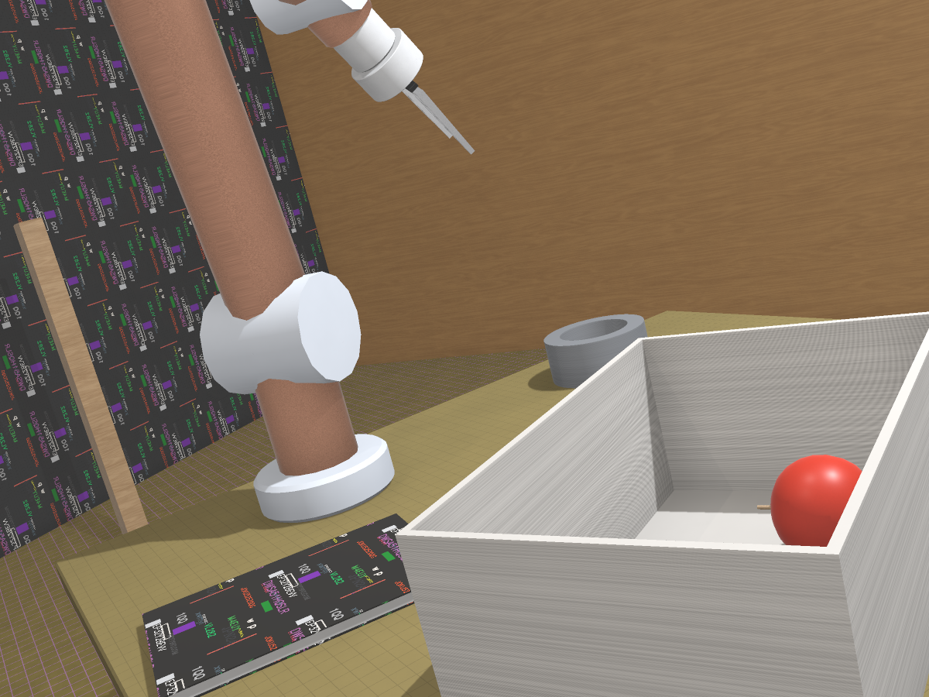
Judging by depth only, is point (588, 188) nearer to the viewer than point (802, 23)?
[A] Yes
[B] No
B

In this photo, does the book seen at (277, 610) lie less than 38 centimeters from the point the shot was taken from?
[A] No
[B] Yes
A

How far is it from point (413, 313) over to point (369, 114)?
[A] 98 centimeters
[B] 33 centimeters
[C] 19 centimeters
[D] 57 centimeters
A

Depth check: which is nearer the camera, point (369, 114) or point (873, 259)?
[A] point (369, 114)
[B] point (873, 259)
B

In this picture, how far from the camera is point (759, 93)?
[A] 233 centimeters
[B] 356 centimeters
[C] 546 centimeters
B

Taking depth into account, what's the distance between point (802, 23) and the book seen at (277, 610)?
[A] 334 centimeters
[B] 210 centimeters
A

